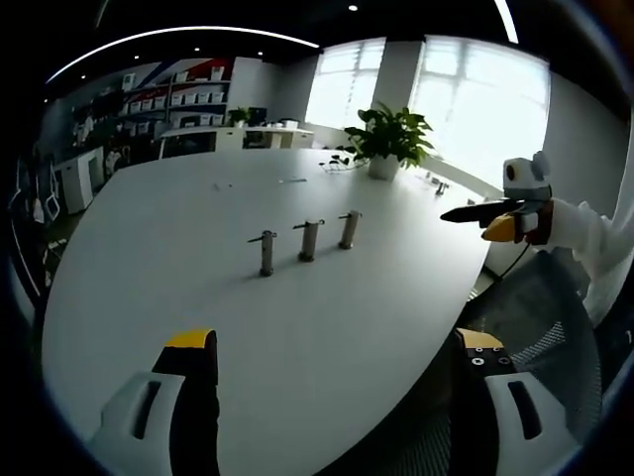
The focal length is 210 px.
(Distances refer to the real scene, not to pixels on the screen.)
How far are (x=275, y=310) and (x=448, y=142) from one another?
2.683m

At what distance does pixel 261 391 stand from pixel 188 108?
18.294ft

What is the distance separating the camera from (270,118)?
4765 mm

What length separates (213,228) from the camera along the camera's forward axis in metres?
0.343

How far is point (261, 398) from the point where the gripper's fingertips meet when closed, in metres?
0.106

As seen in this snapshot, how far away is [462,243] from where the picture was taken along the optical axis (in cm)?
50.8

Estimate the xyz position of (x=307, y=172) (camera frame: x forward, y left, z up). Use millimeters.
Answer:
(767, 88, 270)

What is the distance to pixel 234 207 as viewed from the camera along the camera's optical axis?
0.421m

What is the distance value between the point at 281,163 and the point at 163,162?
579 millimetres

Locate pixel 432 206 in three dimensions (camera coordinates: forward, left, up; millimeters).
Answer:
(736, -391, 139)

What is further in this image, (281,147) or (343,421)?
(281,147)

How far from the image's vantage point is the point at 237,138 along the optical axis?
2.473 m

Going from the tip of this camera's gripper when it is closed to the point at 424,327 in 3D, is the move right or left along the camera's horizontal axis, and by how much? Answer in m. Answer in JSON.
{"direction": "right", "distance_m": 0.122}

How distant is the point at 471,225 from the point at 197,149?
4965 millimetres

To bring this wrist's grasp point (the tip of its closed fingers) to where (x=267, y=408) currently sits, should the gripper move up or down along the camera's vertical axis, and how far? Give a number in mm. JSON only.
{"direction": "down", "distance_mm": 85}

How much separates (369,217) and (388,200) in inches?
7.50

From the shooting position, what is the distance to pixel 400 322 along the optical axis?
0.816ft

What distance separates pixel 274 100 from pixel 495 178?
527.3 cm

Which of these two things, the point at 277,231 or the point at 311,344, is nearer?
the point at 311,344

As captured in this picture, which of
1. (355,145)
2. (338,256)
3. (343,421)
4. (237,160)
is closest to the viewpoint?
(343,421)

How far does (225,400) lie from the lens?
0.129 m

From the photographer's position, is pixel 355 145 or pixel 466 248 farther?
pixel 355 145

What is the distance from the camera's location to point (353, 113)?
9.937 ft

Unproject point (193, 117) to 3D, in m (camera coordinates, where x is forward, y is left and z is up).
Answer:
(3.497, 3.215, 2.941)

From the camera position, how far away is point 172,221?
33.2 cm

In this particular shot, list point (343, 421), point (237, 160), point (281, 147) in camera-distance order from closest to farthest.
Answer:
point (343, 421), point (237, 160), point (281, 147)

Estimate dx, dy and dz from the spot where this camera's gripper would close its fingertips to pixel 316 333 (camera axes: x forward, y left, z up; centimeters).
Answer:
(10.1, 1.9, -4.1)
